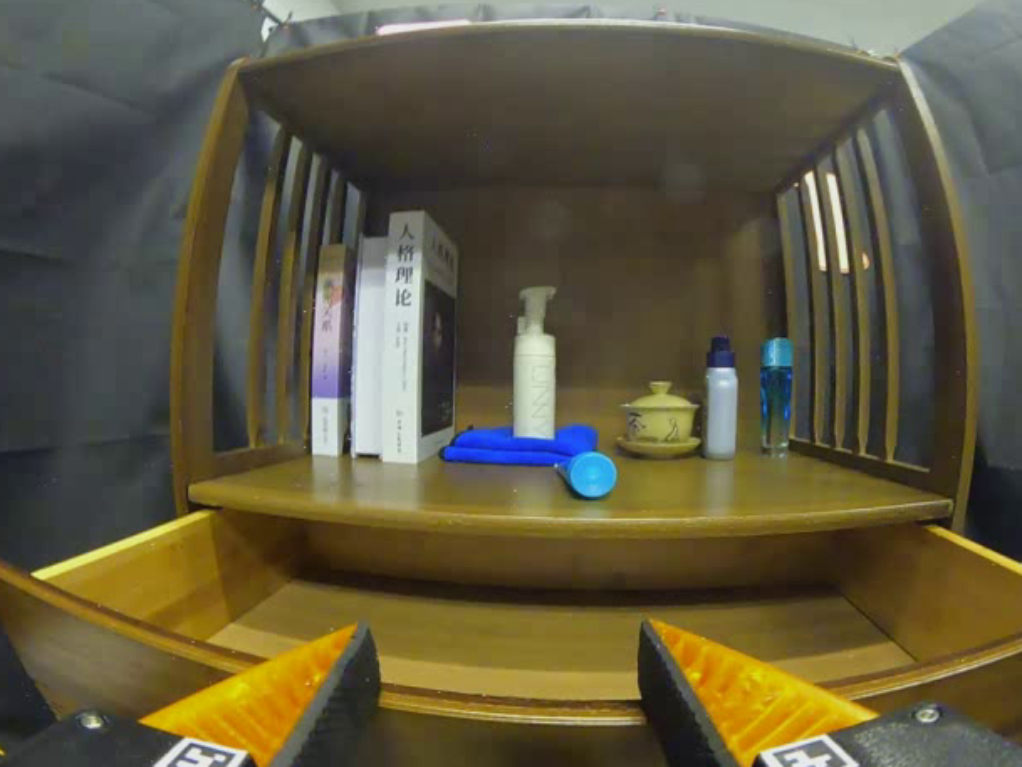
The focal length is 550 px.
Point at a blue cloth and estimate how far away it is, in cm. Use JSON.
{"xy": [480, 443], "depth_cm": 53.0}
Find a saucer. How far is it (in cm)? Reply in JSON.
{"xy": [688, 443], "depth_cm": 53.8}
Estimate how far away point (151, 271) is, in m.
0.883
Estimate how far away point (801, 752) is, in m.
0.062
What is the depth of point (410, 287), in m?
0.504
